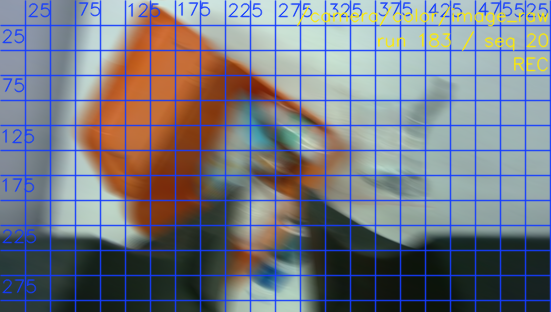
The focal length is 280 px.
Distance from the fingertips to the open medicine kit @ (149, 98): 28.7cm.
